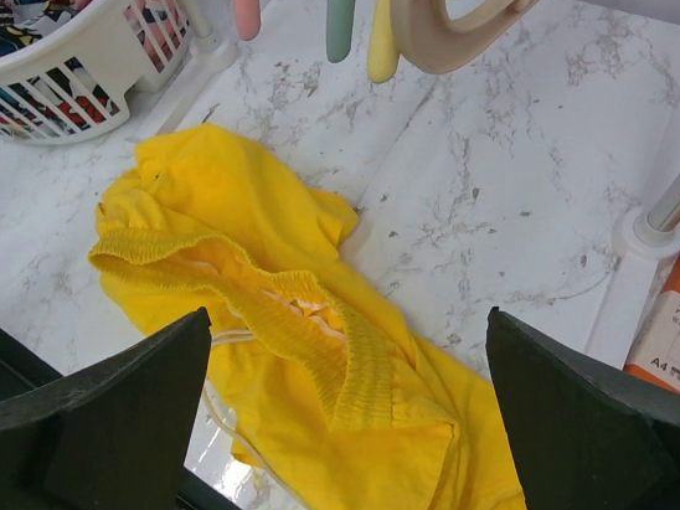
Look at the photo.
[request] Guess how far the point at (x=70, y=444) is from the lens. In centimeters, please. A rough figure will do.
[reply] 8 centimeters
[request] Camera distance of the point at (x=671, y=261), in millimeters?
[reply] 442 millimeters
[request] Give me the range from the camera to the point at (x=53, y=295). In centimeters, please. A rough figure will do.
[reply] 56 centimeters
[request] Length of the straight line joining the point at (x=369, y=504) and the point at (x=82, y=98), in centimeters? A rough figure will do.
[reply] 54 centimeters
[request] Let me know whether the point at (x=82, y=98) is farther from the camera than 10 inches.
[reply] yep
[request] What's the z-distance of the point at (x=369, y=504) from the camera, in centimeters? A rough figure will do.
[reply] 37 centimeters
